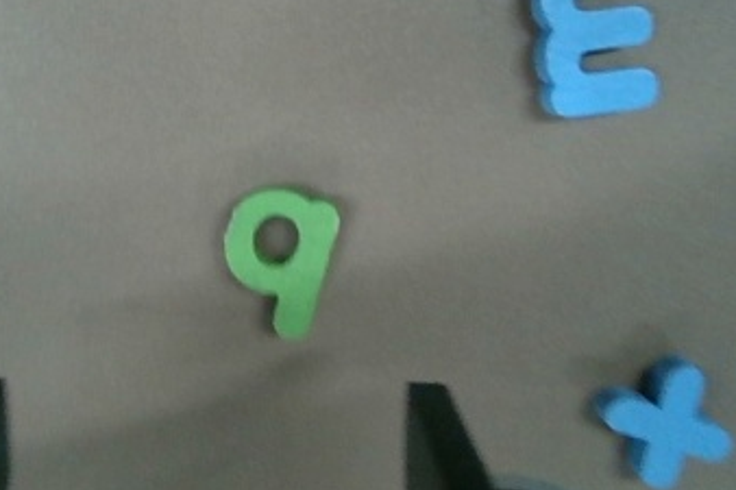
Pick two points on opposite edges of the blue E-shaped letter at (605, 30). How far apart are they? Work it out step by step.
Real size ≈ 2.5 cm
Edges: (542, 37), (652, 25)
Apparent size = √((652 - 542)² + (37 - 25)²) = 111 px
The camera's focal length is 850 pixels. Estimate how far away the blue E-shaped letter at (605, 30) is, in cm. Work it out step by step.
Distance from the camera = focal length × real size / apparent size = 850 × 2.5 / 111 = 19.1 cm
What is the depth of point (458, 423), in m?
0.137
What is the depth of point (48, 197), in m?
0.195
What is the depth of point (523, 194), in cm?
19.4
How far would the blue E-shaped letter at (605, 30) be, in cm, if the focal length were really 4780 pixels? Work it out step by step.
Distance from the camera = focal length × real size / apparent size = 4780 × 2.5 / 111 = 107.7 cm
